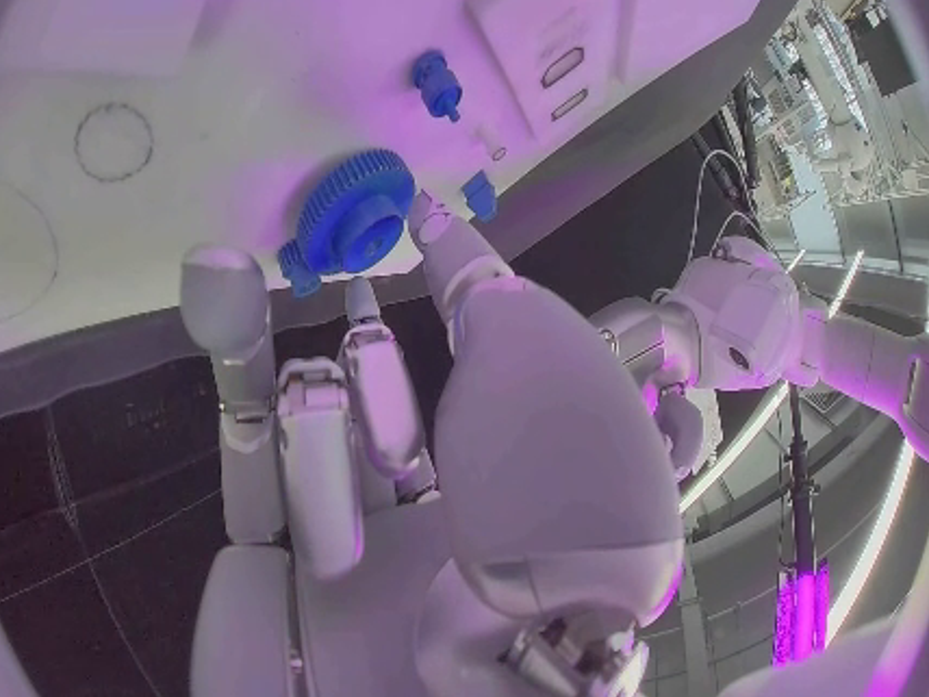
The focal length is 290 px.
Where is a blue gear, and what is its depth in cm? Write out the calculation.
Position in the image: (357, 213)
Edge pixels: (308, 263), (404, 167)
Apparent size = √((404 − 308)² + (263 − 167)²) = 136 px
Real size ≈ 5.6 cm
Distance from the camera = focal length × real size ÷ apparent size = 290 × 5.6 ÷ 136 = 11.9 cm
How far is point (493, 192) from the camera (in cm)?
19.0
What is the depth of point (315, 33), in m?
0.058
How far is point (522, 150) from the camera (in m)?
0.189
